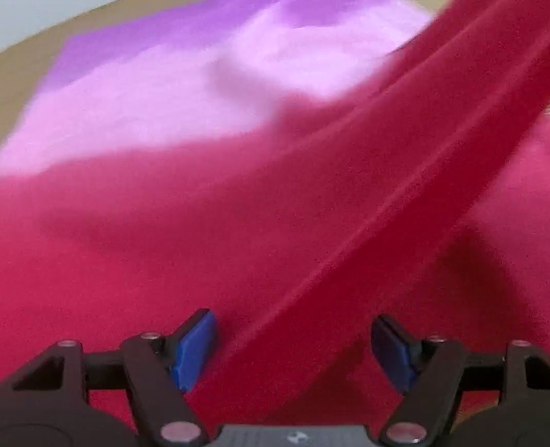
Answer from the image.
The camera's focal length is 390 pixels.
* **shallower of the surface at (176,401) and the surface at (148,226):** the surface at (176,401)
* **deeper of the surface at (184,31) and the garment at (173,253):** the surface at (184,31)
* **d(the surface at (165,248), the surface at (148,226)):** 0.02 metres
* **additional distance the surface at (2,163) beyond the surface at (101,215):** 0.07 metres
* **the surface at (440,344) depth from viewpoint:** 0.09 metres
